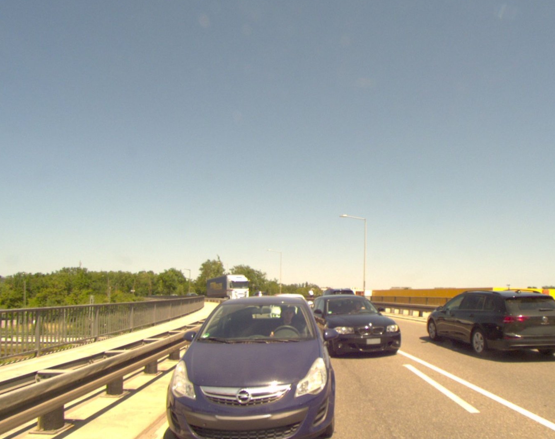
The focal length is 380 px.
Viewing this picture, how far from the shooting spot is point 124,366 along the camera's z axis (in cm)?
468

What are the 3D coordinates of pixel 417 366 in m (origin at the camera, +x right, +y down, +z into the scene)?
(2.99, 3.07, 7.37)

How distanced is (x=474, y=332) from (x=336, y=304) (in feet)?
11.3

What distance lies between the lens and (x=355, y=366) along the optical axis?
757 cm

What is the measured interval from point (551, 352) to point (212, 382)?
20.3 ft

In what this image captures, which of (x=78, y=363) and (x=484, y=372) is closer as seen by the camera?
(x=484, y=372)

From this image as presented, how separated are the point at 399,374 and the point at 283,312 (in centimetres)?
335

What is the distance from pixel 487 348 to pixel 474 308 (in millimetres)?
1239

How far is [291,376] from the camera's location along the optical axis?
343cm

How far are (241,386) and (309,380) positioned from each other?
660 millimetres

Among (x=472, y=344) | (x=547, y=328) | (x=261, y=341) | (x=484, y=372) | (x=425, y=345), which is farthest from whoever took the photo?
(x=425, y=345)

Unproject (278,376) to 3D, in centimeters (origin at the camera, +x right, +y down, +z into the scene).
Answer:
(1, 147, 336)

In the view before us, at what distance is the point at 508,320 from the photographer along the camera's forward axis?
6.77 meters

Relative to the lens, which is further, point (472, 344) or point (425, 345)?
point (425, 345)

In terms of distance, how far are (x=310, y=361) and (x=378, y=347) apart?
178 inches

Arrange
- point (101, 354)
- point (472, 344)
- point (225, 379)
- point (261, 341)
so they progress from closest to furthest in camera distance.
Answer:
point (225, 379) < point (261, 341) < point (472, 344) < point (101, 354)

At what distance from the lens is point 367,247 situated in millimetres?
36336

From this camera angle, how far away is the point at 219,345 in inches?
215

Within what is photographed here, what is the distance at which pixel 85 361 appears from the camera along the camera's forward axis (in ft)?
26.5

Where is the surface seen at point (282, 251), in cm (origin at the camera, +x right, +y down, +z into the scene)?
(105, 565, 6541)

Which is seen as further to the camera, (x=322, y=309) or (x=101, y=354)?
(x=322, y=309)

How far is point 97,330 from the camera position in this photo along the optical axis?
10113 millimetres

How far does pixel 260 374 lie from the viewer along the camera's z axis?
3419mm
